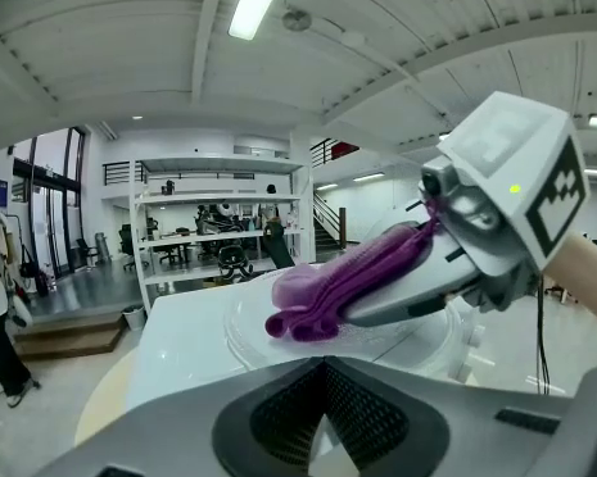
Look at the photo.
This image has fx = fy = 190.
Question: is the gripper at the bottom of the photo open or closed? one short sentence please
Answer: the gripper looks open, with a gap between its two dark textured fingers.

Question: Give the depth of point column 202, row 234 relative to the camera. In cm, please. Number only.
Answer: 212

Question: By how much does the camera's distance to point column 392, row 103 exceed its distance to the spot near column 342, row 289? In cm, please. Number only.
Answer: 227

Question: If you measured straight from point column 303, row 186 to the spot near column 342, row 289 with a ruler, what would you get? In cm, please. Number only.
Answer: 262

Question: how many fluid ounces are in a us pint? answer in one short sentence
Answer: there are 16 us fluid ounces in a us pint.

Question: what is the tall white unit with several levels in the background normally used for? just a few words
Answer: storing things

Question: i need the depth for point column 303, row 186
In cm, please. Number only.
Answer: 264

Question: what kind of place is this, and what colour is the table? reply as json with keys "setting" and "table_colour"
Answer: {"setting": "large indoor workspace", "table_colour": "white"}

